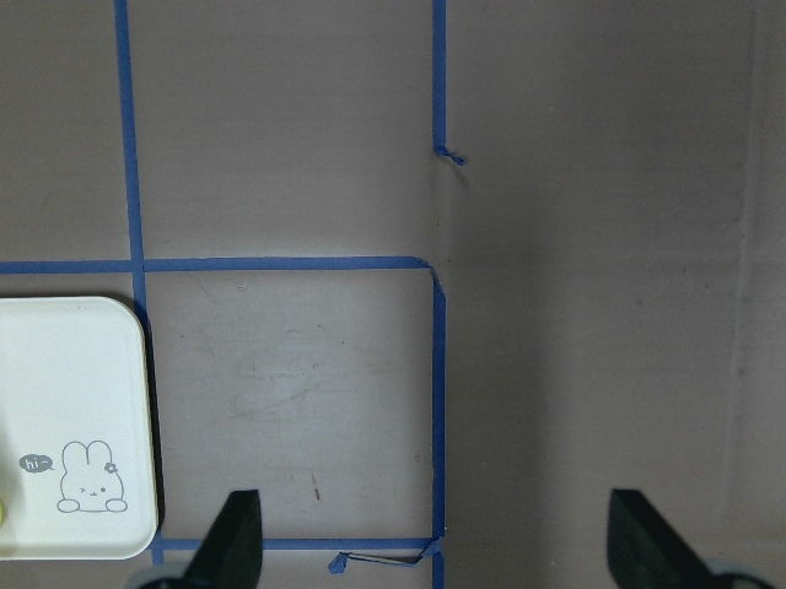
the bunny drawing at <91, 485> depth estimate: 47.8 centimeters
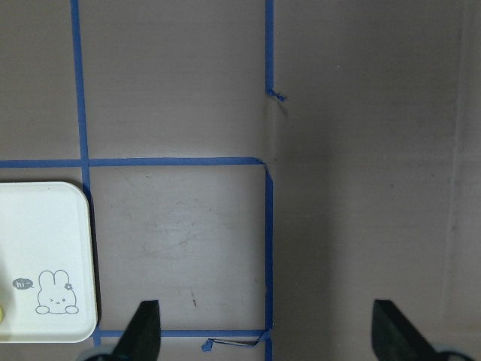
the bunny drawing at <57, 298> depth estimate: 47.9 centimeters
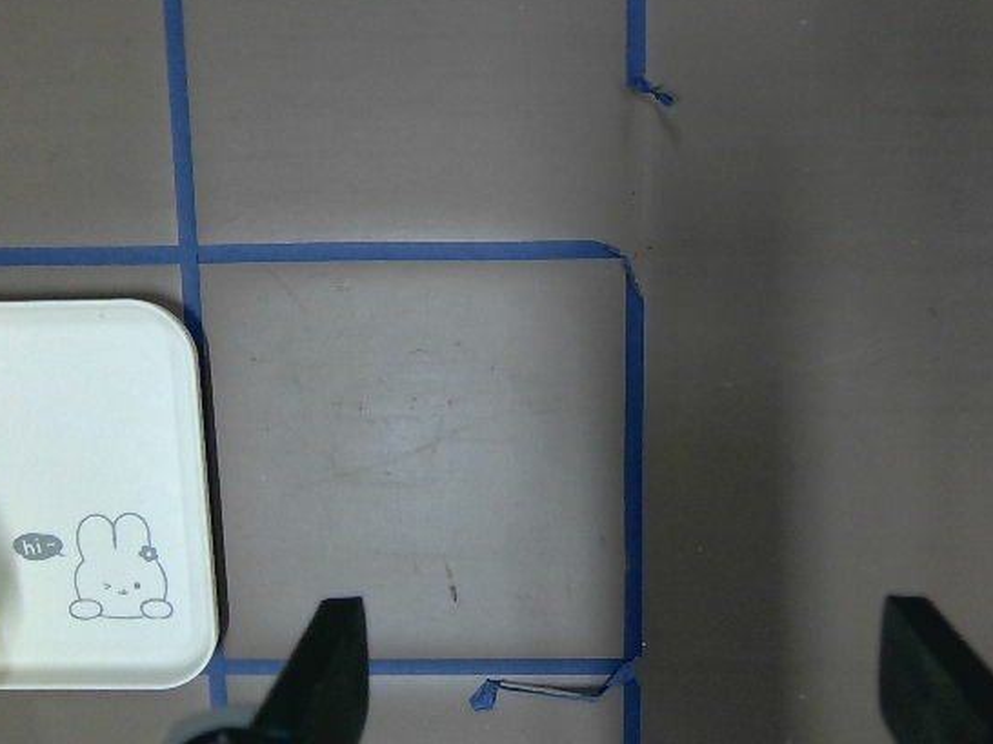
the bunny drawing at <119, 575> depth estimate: 47.9 centimeters
